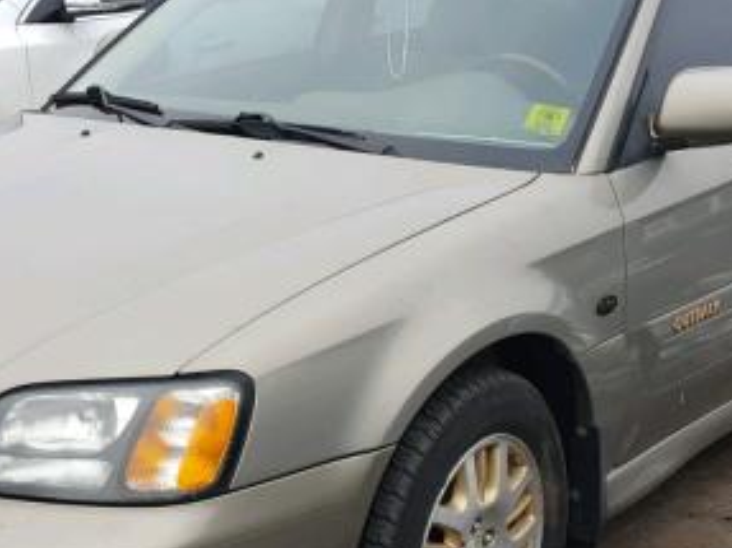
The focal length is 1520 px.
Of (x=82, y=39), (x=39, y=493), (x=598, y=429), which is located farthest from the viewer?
(x=82, y=39)

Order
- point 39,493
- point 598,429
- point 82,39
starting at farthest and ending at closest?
1. point 82,39
2. point 598,429
3. point 39,493

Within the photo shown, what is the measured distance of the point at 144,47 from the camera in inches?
165

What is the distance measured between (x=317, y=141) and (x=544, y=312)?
0.71m

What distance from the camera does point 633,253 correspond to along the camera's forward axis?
11.0ft

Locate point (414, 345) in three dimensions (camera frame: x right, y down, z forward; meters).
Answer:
(0.09, 0.13, 2.79)

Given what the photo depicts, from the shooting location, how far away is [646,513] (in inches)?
164

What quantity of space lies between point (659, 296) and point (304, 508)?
1.20m

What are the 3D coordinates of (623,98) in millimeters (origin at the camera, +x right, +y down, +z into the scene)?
(570, -390, 3402)

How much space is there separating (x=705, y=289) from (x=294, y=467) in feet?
4.62

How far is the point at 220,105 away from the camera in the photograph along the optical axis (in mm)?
3743

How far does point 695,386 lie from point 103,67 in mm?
1798

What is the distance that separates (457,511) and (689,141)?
986 mm

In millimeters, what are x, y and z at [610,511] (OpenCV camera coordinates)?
(552, 536, 3461)

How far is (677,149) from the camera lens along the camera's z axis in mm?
3446

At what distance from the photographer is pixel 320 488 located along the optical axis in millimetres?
2617

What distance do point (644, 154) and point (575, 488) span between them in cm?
76

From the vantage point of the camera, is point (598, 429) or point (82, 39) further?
point (82, 39)

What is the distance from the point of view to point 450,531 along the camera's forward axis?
299 centimetres

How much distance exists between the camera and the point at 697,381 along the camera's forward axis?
12.1ft

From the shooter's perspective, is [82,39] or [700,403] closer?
[700,403]

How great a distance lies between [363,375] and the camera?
8.84 feet
